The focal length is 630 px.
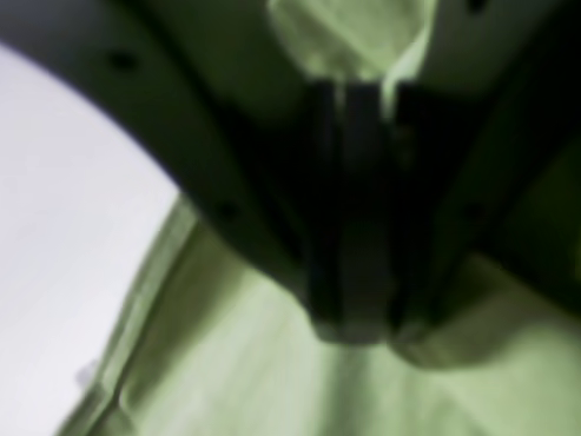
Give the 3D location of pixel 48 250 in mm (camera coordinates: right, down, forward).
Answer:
(-93, 13, 254)

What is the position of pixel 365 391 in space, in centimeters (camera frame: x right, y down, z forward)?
(1.3, 3.1, 11.0)

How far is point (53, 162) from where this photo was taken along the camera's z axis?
0.967ft

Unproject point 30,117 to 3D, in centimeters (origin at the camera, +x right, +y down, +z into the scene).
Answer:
(-13.6, -5.3, 35.0)

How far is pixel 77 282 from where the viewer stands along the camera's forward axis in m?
0.22

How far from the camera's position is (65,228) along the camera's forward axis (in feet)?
0.83

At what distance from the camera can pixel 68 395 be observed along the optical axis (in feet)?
0.64

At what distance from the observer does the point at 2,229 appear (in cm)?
30.1

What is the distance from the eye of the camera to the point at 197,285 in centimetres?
16.1

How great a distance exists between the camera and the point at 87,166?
0.861ft

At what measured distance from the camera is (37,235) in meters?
0.27

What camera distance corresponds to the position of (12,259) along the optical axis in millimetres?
277
